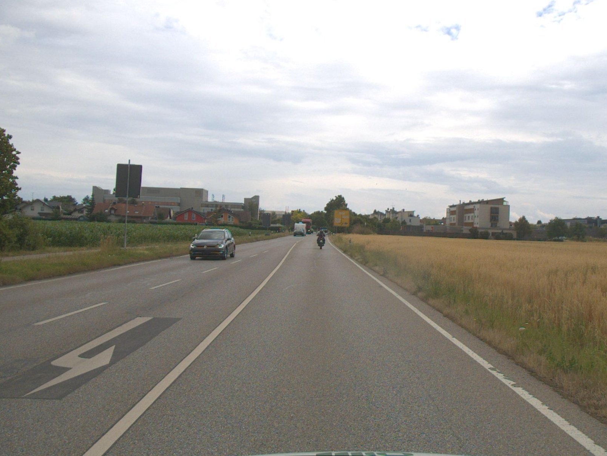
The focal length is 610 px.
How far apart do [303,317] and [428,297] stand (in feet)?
13.7

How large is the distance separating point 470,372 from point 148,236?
46806 millimetres

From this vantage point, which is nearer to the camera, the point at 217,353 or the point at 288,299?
the point at 217,353

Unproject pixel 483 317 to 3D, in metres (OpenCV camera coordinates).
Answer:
(3.21, 1.52, 10.79)

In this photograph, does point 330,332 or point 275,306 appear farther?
point 275,306

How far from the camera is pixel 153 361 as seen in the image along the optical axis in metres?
7.24

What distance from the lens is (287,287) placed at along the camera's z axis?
1727 centimetres

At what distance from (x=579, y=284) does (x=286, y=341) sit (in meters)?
6.10

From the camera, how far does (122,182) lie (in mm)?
30630

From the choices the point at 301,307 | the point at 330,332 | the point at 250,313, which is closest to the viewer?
the point at 330,332

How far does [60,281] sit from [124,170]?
1327cm

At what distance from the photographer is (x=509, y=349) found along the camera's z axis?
318 inches

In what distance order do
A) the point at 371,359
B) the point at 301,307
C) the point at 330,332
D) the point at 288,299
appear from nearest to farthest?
the point at 371,359 < the point at 330,332 < the point at 301,307 < the point at 288,299

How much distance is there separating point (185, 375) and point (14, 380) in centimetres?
167

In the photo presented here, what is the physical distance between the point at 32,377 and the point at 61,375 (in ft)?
0.89

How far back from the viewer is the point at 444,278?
16739 millimetres

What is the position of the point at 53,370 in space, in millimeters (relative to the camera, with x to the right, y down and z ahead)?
(-2709, 1470, 6793)

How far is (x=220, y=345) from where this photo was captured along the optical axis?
8319 millimetres

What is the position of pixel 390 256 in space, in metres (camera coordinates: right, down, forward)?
(4.27, 1.32, 29.70)

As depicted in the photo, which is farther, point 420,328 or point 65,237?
point 65,237

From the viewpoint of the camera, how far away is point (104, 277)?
66.2 feet

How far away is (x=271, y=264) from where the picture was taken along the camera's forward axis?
28157 mm

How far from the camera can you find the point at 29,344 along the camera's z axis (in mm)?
8352
